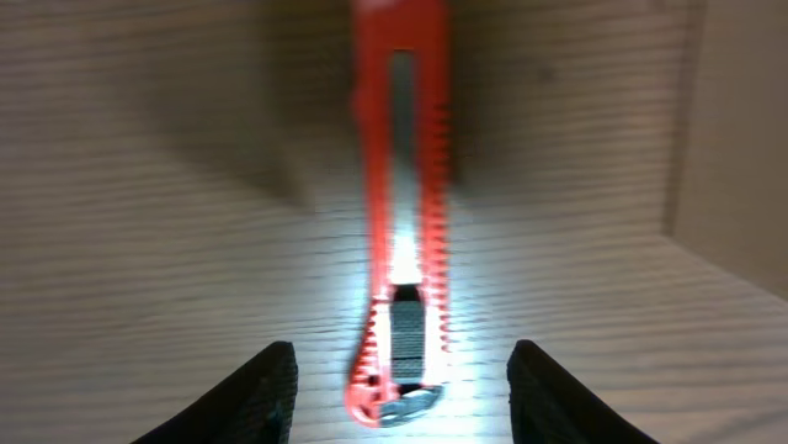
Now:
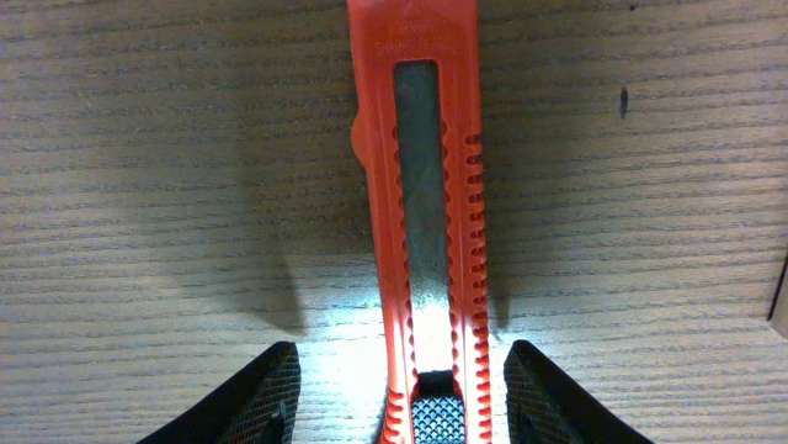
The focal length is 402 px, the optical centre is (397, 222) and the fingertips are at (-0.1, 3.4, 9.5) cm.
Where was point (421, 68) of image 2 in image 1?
[405, 55]
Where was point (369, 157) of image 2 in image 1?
[365, 122]
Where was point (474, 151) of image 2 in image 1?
[440, 115]
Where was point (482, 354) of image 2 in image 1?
[441, 270]
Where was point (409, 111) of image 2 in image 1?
[395, 86]
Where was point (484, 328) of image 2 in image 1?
[443, 249]
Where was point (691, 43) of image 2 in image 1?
[590, 32]
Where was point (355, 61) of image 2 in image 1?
[356, 50]
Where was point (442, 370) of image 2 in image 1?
[414, 283]
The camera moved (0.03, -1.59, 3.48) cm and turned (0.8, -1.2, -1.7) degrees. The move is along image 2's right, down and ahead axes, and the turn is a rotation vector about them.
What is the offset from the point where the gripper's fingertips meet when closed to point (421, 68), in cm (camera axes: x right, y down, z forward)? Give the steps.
In image 1: (405, 55)
Lens distortion: small
Without the rotation = (405, 55) rotated by (-0.8, 1.2, 1.7) degrees = (418, 62)
Disparity in y = 62 − 68 = -6 px, too small to triangulate
Estimated depth ≈ 7.5 cm
Right of the camera = (x − centre x) × depth ÷ focal length = (421 − 397) × 7.5 ÷ 402 = 0.4 cm
Down from the camera = (y − centre y) × depth ÷ focal length = (68 − 222) × 7.5 ÷ 402 = -2.9 cm
From the fingertips = (right, down, depth) − fingertips = (0.4, -2.9, 7.5) − (-0.1, 3.4, 9.5) = (0.5, -6.3, -2.0) cm
Would closing now pinch that exact spot? no
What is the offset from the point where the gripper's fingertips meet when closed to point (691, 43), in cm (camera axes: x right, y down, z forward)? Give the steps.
In image 1: (590, 32)
Lens distortion: small
Without the rotation = (590, 32) rotated by (-0.8, 1.2, 1.7) degrees = (605, 43)
Disparity in x = 605 − 691 = -86 px
Pixels from centre = 605 − 397 = 208 px
Depth = (focal length × move right − pixels from centre × move ahead) ÷ disparity = (402 × 0.03 − 208 × 3.48) ÷ (-86) = (12.06 − 723.84) ÷ (-86) = -711.78 ÷ (-86) = 8.3 cm
Right of the camera = (x − centre x) × depth ÷ focal length = (691 − 397) × 8.3 ÷ 402 = 6.1 cm
Down from the camera = (y − centre y) × depth ÷ focal length = (43 − 222) × 8.3 ÷ 402 = -3.7 cm
From the fingertips = (right, down, depth) − fingertips = (6.1, -3.7, 8.3) − (-0.1, 3.4, 9.5) = (6.2, -7.1, -1.2) cm
Would closing now pinch that exact spot? no
